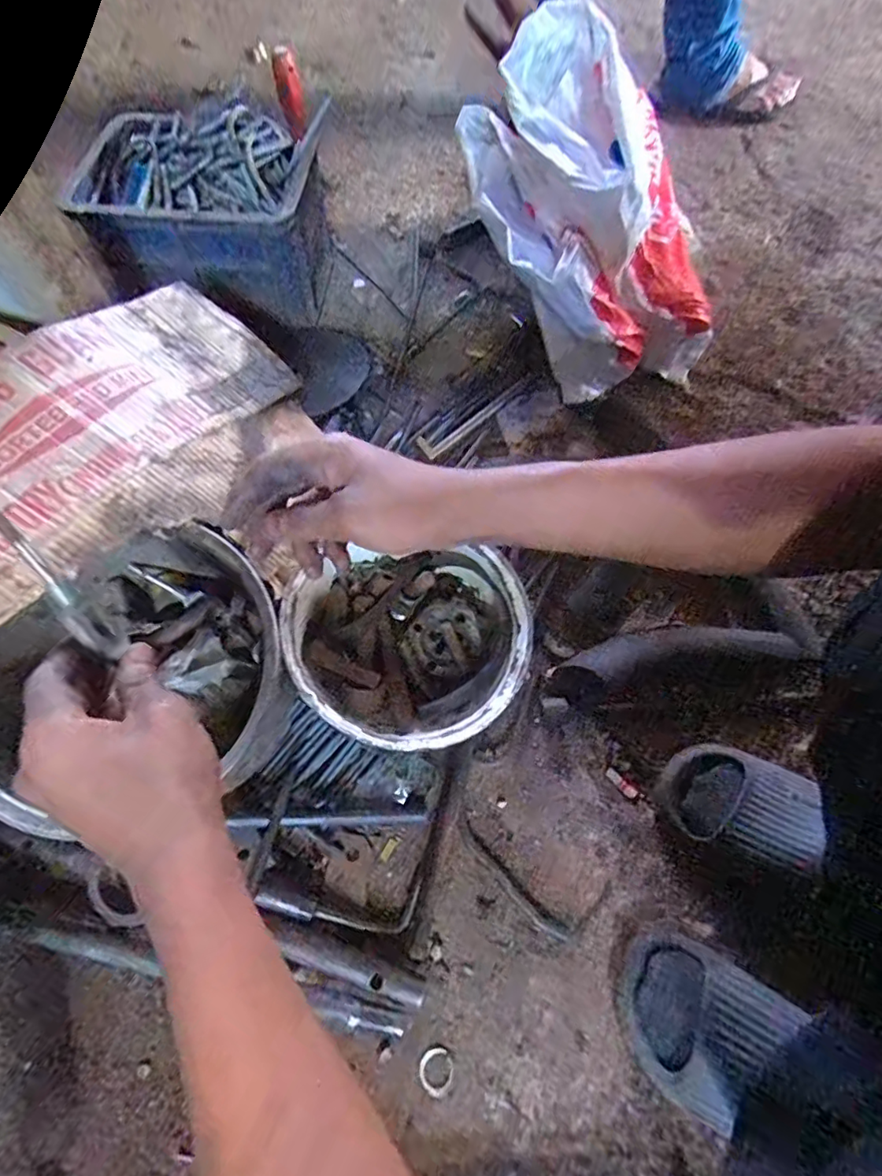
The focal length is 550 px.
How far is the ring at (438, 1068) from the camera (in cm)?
44.9
